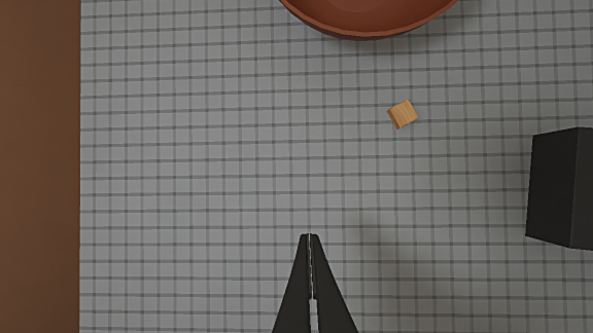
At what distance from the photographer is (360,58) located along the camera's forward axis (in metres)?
0.251

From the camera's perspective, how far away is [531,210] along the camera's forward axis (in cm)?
23.2

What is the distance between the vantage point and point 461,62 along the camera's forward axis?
0.807 feet

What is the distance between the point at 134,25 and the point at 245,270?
0.853ft

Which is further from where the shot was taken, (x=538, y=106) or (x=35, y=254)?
(x=35, y=254)

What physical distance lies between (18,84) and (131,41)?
28.2cm

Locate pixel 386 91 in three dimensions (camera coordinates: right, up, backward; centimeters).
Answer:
(8.3, 6.8, -24.9)

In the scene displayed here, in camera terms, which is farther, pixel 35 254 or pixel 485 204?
pixel 35 254

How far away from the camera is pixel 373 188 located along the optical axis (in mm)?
246

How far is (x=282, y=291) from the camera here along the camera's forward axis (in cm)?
24.6

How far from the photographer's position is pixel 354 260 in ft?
0.800

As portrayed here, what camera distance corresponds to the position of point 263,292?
247mm

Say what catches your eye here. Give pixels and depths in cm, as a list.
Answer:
- block (403,114): 23.5 cm

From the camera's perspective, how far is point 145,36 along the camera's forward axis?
26.4 centimetres

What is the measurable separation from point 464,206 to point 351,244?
107mm

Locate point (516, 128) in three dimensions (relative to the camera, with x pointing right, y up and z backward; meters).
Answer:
(0.197, 0.033, -0.241)

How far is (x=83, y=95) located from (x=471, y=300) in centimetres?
41.0
